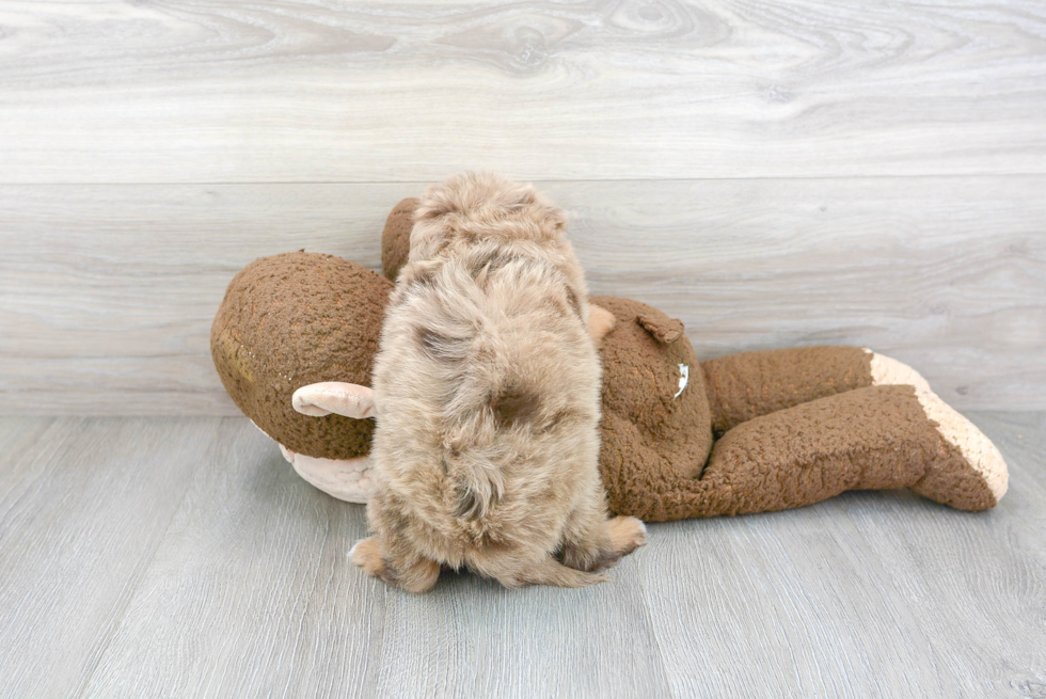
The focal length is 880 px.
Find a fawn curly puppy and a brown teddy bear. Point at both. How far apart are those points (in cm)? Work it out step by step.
Fawn curly puppy: at (491, 401), depth ≈ 52.2 cm
Brown teddy bear: at (644, 402), depth ≈ 64.9 cm
Difference in the image plane ≈ 10.9 cm
Depth difference = 64.9 - 52.2 = 12.7 cm
Distance = sqrt(difference in the image plane^2 + depth difference^2) = sqrt(10.9^2 + 12.7^2) = 16.7 cm
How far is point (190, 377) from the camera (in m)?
0.802
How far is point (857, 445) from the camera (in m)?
0.654
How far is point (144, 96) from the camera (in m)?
0.706
